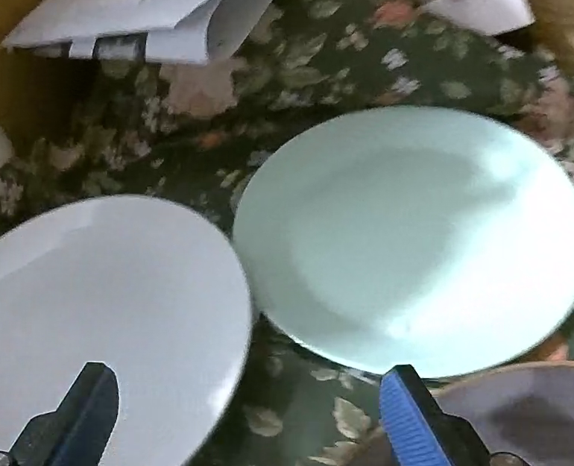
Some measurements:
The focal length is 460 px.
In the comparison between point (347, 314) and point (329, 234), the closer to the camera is point (347, 314).
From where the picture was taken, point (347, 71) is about 0.26 m away.
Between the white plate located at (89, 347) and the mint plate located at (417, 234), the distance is 0.18 m.
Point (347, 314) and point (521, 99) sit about 0.17 m from each other.
